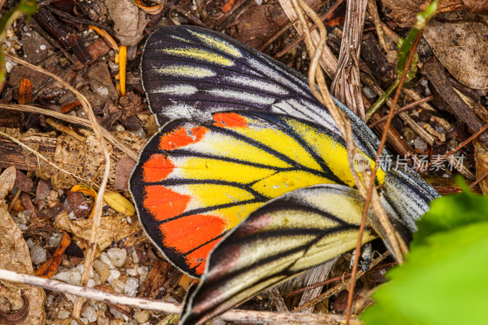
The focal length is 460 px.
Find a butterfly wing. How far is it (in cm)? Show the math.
Pixel: (253, 86)
Edges: (146, 45), (436, 194)
Size in pixels = √((436 - 146)² + (194 - 45)²) = 326 px
Physical size ≈ 4.0 cm
Distance = focal length × physical size / size in pixels = 460 × 4.0 / 326 = 5.6 cm
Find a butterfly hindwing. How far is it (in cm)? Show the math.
Pixel: (227, 175)
Edges: (138, 210), (335, 135)
Size in pixels = √((335 - 138)² + (210 - 135)²) = 211 px
Physical size ≈ 2.5 cm
Distance = focal length × physical size / size in pixels = 460 × 2.5 / 211 = 5.5 cm
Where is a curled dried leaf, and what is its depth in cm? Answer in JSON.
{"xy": [122, 68], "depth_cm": 6.5}
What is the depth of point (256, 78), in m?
0.06
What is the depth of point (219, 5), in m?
0.07
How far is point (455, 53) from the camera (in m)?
0.06
